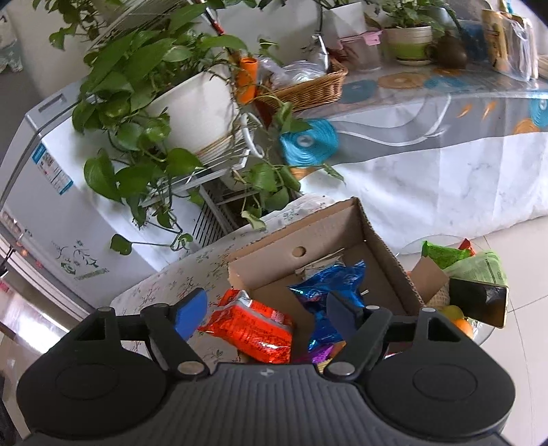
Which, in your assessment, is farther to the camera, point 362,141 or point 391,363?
point 362,141

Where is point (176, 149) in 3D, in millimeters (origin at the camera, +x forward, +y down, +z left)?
(350, -128, 133)

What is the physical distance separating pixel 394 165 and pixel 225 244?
1.225 ft

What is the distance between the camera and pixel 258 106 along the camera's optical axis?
47.4 centimetres

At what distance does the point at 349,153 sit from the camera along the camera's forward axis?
1.427ft

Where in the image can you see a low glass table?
(479, 329)

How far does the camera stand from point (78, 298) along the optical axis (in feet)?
2.493

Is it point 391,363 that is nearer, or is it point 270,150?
point 391,363

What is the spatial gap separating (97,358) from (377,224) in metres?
0.576

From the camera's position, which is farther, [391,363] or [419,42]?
[419,42]

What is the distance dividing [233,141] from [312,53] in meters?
0.287

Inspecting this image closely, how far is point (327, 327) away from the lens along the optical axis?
9.25 inches

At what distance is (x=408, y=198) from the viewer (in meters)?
0.487

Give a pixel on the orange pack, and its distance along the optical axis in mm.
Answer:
(253, 326), 239 mm

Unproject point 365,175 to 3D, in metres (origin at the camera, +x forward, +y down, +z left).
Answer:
(0.470, -0.117, -0.197)

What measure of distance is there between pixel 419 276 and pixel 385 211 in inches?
6.48

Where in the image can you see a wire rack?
(212, 161)

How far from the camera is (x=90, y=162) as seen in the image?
1.025 feet

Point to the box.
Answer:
[298,240]

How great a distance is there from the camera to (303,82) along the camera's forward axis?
0.407 meters

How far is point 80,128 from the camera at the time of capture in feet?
1.199
